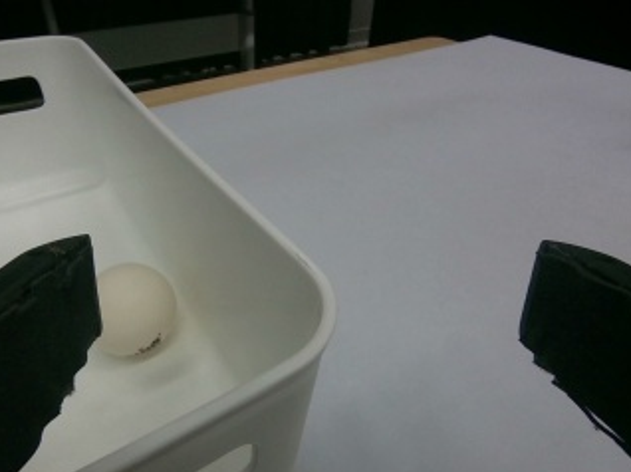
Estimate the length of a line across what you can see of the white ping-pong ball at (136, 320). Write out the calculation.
Actual size ≈ 3.9 cm
Endpoints: (136, 264), (136, 354)
Apparent size = 354 - 264 = 90 px
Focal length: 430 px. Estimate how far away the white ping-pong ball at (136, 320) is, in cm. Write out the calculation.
Depth = focal length · actual size / apparent size = 430 · 3.9 / 90 = 18.6 cm
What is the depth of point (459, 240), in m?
0.268
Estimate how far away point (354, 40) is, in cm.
270.3
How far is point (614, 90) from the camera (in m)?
0.483
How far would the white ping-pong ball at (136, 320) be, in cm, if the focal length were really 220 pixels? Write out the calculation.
Depth = focal length · actual size / apparent size = 220 · 3.9 / 90 = 9.5 cm
